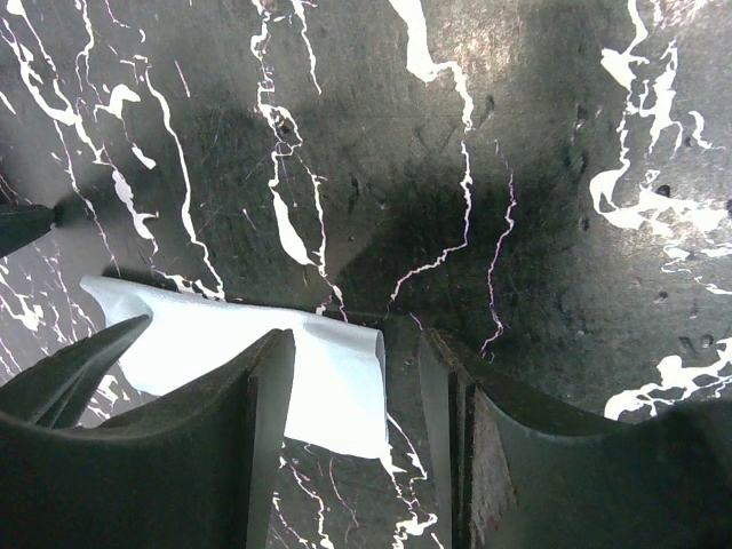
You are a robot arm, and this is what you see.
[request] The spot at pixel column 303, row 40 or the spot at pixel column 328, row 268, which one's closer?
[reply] the spot at pixel column 303, row 40
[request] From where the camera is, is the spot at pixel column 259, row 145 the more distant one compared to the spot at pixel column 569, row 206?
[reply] yep
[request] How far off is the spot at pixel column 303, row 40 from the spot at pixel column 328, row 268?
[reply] around 7.1 cm
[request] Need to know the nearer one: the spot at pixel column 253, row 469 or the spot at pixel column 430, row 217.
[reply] the spot at pixel column 253, row 469
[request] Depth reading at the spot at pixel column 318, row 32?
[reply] around 12.5 cm
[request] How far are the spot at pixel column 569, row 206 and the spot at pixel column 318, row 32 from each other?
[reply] around 8.4 cm
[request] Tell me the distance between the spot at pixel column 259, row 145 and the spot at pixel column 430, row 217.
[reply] around 6.1 cm
